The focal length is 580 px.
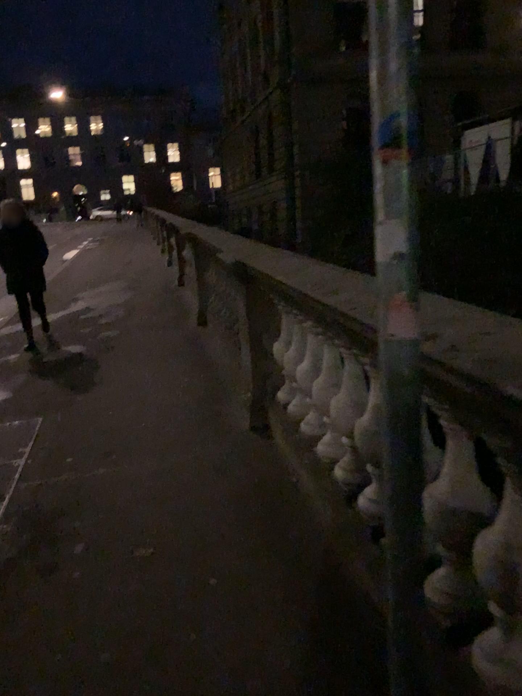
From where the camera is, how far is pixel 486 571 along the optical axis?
1.30 m

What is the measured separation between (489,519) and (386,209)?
87 centimetres

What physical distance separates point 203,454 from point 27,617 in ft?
4.49

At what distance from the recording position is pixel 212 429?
363cm

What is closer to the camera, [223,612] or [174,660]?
[174,660]

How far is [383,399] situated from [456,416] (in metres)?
0.40

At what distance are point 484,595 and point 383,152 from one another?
41.0 inches

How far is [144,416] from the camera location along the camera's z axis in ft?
13.0

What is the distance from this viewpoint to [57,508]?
9.28 feet

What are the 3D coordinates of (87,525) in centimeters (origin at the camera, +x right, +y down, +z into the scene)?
(-79, 85, 265)

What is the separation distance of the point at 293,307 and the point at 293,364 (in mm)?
357

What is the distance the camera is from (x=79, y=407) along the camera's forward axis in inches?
167

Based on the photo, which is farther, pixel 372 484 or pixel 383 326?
pixel 372 484

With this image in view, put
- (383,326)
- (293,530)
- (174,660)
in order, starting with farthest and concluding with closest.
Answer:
(293,530) → (174,660) → (383,326)

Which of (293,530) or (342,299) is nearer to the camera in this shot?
(342,299)

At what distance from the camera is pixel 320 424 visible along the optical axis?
264cm

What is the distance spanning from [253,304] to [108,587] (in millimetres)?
1828

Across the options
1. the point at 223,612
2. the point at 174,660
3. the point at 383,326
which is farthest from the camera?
the point at 223,612

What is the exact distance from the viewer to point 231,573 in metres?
2.22

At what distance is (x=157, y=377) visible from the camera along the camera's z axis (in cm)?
476

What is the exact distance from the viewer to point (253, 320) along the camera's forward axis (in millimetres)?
3570

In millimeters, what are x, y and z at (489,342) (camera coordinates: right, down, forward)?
(470, 5, 1182)

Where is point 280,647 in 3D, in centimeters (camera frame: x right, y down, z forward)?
(6, 97, 184)
